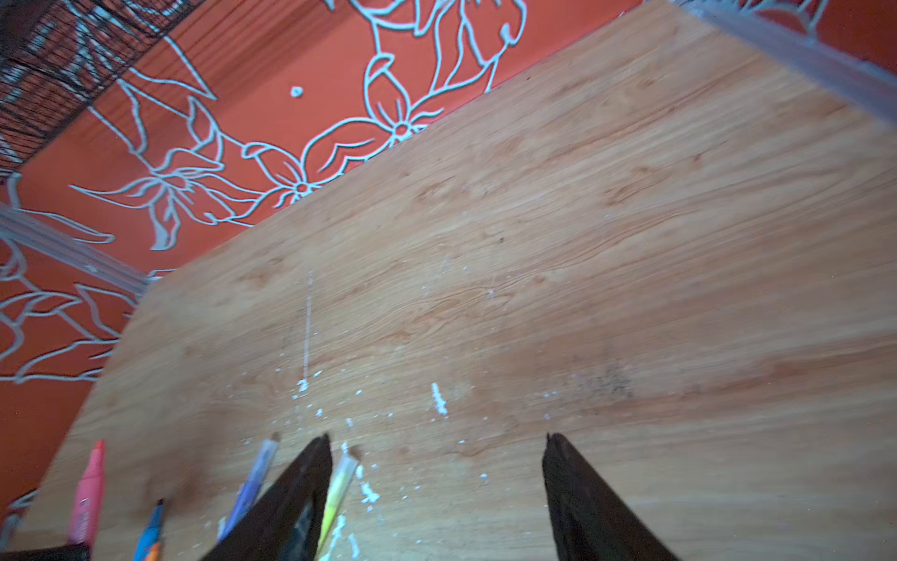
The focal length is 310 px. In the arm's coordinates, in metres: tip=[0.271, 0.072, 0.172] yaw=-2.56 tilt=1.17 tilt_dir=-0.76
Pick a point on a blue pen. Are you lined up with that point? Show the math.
Blue pen: pixel (154, 528)
Where the gripper would land, going straight down: (547, 490)
Offset right in the image ≈ -0.421 m
Offset up in the image ≈ -0.019 m
Image right, in the arm's axes = (cos(yaw), sin(yaw)) = (cos(-2.56), sin(-2.56)) = (-0.836, -0.549)
Image up, in the arm's axes = (-sin(yaw), cos(yaw)) = (0.549, -0.836)
Move = offset right × image right + offset up × image up = -0.421 × (-0.836, -0.549) + (-0.019) × (0.549, -0.836) = (0.342, 0.247) m
Goal = tip + move = (0.271, 0.072) + (0.342, 0.247) = (0.613, 0.319) m
Distance to move = √(0.342² + 0.247²) = 0.422 m
Lined up (within 0.02 m)? 0.422 ≥ 0.02, so no
